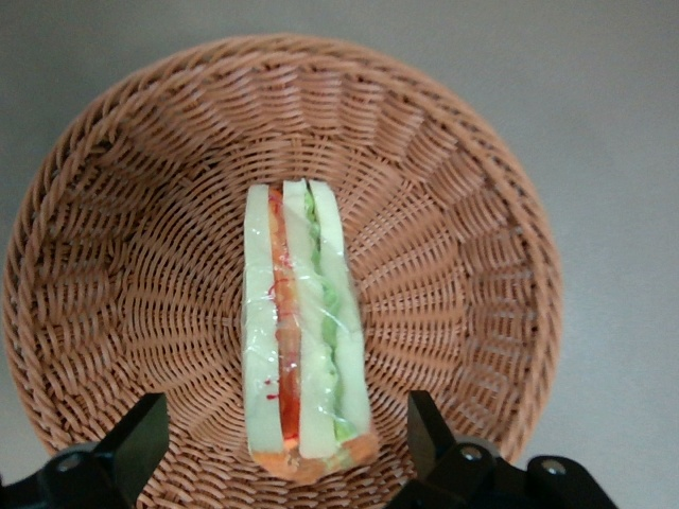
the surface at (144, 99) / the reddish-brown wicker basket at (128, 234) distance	9 cm
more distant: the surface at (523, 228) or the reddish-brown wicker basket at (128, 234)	the reddish-brown wicker basket at (128, 234)
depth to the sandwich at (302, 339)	16 cm
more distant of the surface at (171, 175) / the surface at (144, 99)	the surface at (171, 175)
